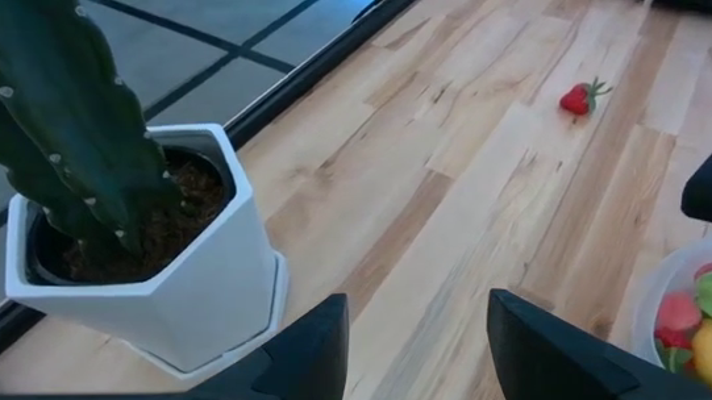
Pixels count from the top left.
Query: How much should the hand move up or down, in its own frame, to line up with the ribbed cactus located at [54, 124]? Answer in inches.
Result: 1.6 inches up
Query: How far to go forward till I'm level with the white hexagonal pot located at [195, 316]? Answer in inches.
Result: 4.7 inches
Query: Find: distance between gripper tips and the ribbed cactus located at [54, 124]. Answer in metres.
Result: 0.167 metres
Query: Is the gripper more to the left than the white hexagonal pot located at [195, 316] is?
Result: no
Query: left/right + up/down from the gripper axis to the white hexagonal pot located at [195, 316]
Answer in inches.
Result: 4.6 inches left, then 2.9 inches down
